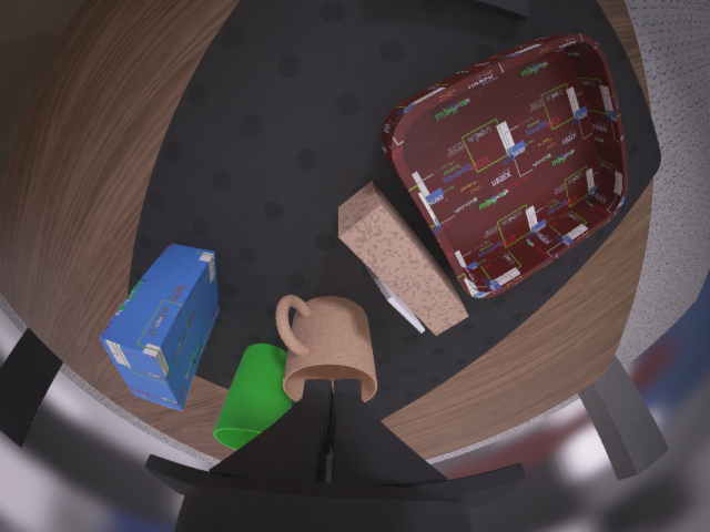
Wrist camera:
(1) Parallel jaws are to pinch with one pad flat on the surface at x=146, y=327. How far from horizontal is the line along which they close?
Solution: 0 deg
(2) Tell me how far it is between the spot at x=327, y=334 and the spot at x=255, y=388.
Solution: 0.102 m
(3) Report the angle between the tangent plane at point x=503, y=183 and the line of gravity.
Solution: 90 deg
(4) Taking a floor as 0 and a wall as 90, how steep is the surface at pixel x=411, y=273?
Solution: 0 deg
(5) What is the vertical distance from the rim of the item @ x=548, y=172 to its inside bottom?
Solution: 0.036 m
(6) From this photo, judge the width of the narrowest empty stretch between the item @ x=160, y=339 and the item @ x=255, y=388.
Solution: 0.048 m
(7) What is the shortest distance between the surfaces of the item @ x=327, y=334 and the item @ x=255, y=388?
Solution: 0.024 m
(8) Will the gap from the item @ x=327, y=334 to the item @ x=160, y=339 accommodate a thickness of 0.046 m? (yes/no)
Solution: yes
